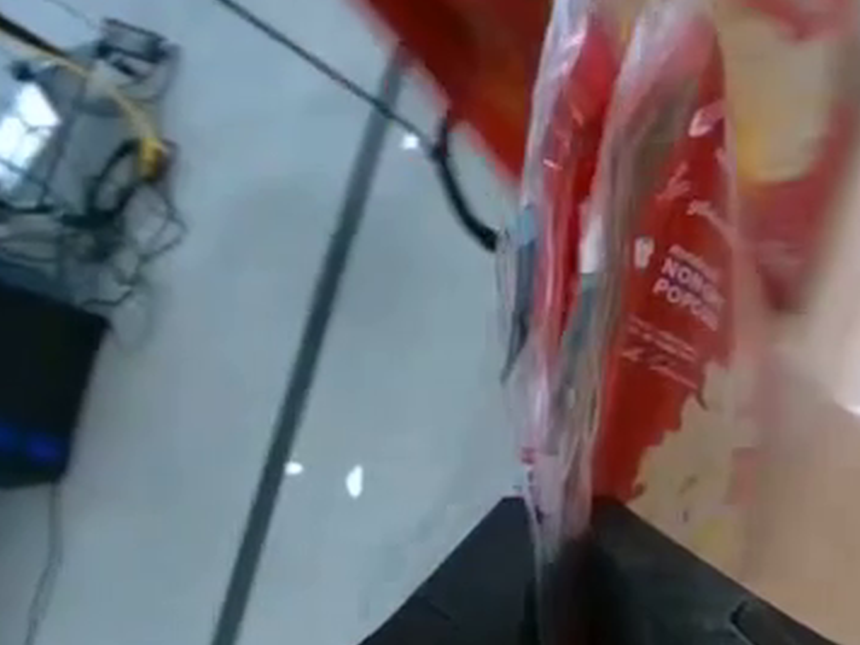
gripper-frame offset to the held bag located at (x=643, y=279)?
Right 0.4 in, up 1.4 in, forward 0.4 in.
